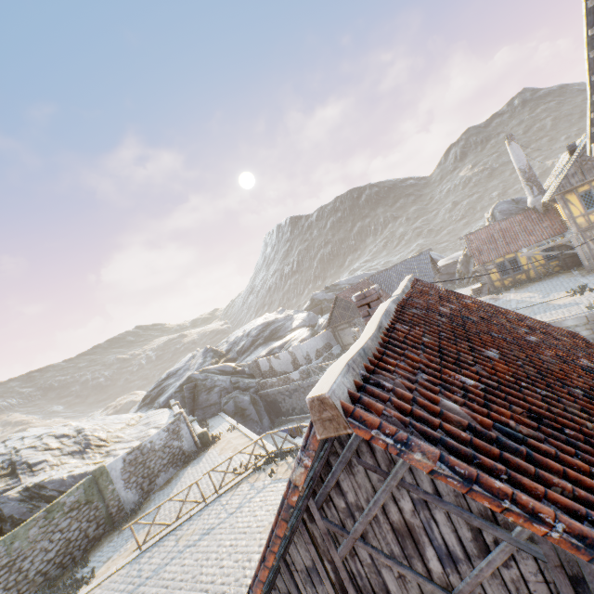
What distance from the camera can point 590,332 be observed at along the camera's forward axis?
15234 millimetres

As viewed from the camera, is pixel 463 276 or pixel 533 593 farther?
pixel 463 276

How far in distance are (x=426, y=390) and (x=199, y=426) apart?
2609cm

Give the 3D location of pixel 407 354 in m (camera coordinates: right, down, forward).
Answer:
(1.27, 0.65, 3.39)

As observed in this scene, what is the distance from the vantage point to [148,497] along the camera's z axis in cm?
1766

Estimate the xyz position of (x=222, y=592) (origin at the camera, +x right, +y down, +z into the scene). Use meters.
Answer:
(-2.19, 8.65, 8.70)

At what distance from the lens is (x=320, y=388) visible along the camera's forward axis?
89.5 inches

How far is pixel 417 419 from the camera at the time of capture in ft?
7.55

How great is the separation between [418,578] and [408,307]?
358 centimetres

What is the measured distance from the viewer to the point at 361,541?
3025 mm

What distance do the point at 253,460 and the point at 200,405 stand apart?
16.9m

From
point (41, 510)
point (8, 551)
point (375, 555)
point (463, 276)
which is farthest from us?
point (463, 276)

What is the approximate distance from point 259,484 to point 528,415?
1363cm

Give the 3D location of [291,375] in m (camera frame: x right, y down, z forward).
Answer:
(-0.48, 7.41, 28.05)

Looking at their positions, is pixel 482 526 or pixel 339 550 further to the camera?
pixel 339 550

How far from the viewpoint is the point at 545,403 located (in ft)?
10.5

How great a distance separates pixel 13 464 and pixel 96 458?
499 centimetres

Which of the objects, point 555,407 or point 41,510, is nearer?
point 555,407

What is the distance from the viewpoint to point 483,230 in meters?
28.0

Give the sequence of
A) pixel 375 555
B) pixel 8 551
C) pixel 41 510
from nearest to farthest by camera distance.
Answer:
pixel 375 555 → pixel 8 551 → pixel 41 510

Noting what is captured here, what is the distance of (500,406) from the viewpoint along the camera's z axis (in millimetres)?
2887

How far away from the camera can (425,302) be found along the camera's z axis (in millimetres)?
6199

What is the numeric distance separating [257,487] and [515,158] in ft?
103
